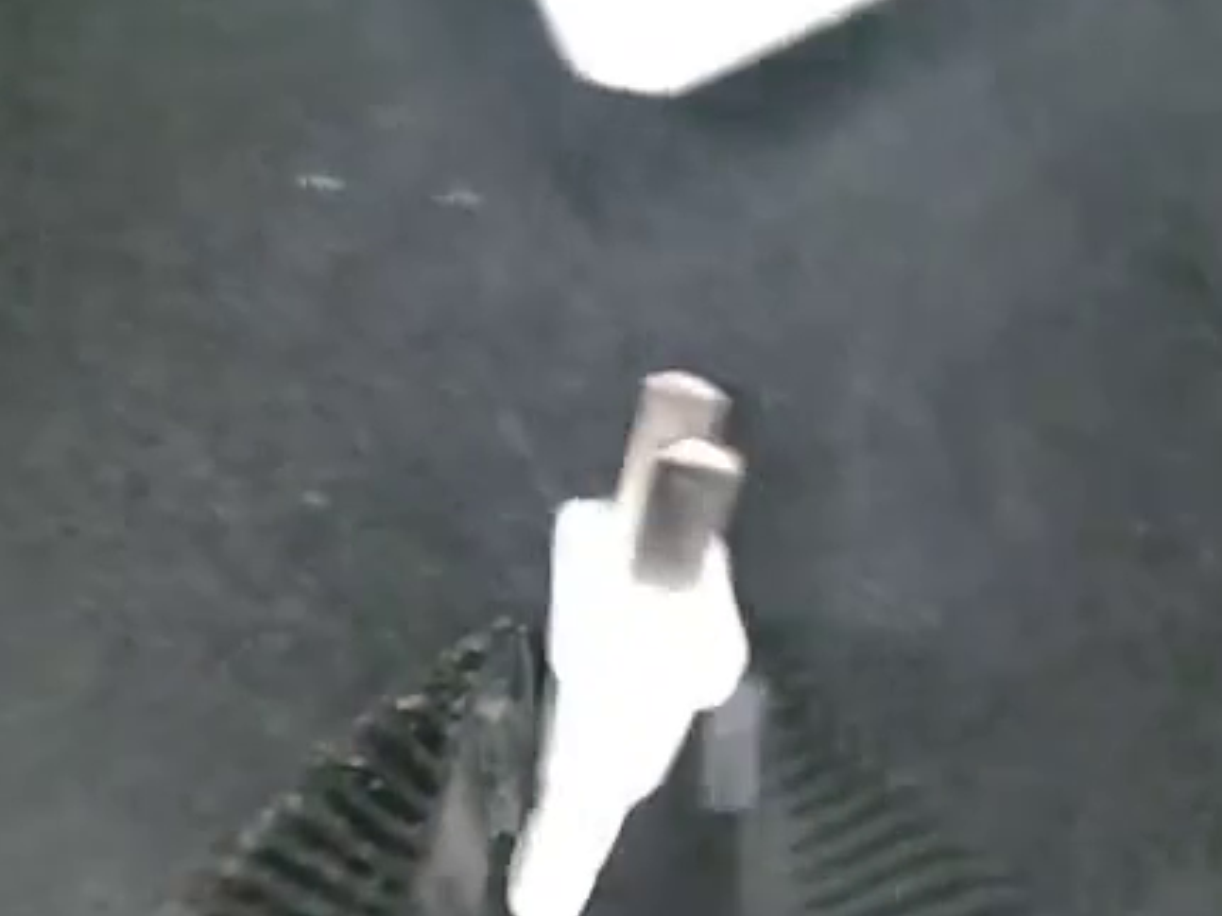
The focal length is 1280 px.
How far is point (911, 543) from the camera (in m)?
0.12
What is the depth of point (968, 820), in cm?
13.2
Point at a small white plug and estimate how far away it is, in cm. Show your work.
Position in the image: (647, 628)
Edges: (547, 645), (744, 670)
Size in the image = sqrt((744 - 547)**2 + (670 - 645)**2) = 199 px
Actual size ~ 1.7 cm
Depth = focal length * actual size / size in the image = 1280 * 1.7 / 199 = 10.9 cm
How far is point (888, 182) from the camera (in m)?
0.11
